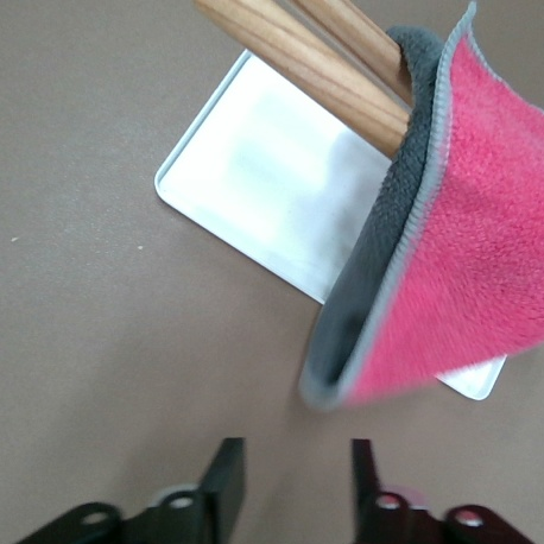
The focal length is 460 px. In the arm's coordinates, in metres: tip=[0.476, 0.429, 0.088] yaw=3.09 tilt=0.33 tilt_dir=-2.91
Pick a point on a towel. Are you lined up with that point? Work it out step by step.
Towel: pixel (503, 285)
Spot straight below the gripper: (255, 405)
Error right in the image ≈ 0.062 m
Error up in the image ≈ 0.062 m
Image right, in the arm's axes = (cos(yaw), sin(yaw)) = (cos(3.09), sin(3.09)) = (-0.999, 0.052)
Image up, in the arm's axes = (-sin(yaw), cos(yaw)) = (-0.052, -0.999)
Move = error right × image right + error up × image up = 0.062 × (-0.999, 0.052) + 0.062 × (-0.052, -0.999) = (-0.065, -0.059) m
Goal = tip + move = (0.476, 0.429) + (-0.065, -0.059) = (0.411, 0.370) m
Distance to move = √((-0.065)² + (-0.059)²) = 0.088 m
Lined up (within 0.02 m)? 0.088 ≥ 0.02, so no
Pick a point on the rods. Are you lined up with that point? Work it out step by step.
Rods: pixel (323, 73)
Spot straight below the gripper: (255, 405)
Error right in the image ≈ 0.001 m
Error up in the image ≈ 0.124 m
Image right, in the arm's axes = (cos(yaw), sin(yaw)) = (cos(3.09), sin(3.09)) = (-0.999, 0.052)
Image up, in the arm's axes = (-sin(yaw), cos(yaw)) = (-0.052, -0.999)
Move = error right × image right + error up × image up = 0.001 × (-0.999, 0.052) + 0.124 × (-0.052, -0.999) = (-0.007, -0.124) m
Goal = tip + move = (0.476, 0.429) + (-0.007, -0.124) = (0.469, 0.305) m
Distance to move = √((-0.007)² + (-0.124)²) = 0.124 m
Lined up (within 0.02 m)? 0.124 ≥ 0.02, so no
